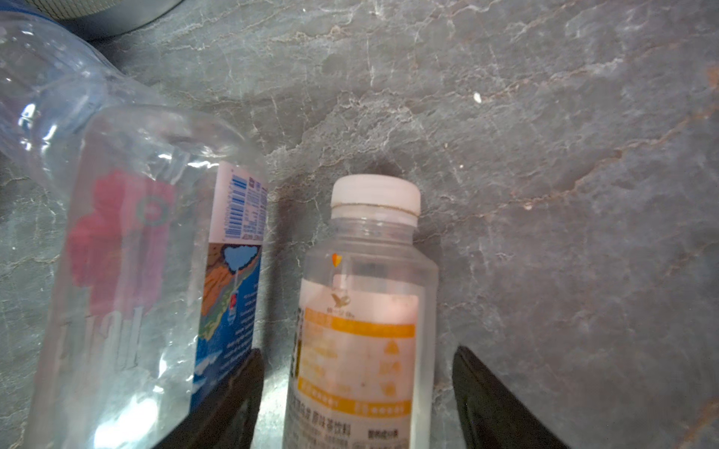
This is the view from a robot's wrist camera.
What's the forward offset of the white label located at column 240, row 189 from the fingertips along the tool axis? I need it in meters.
0.036m
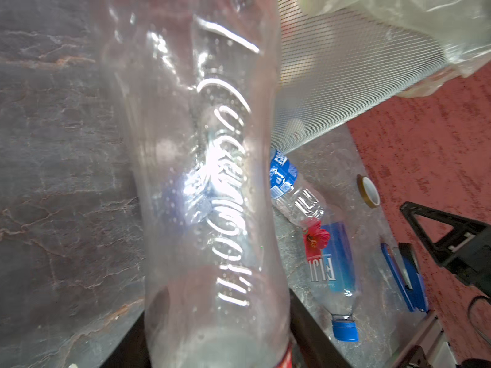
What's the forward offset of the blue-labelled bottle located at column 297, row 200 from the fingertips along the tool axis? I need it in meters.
0.205m
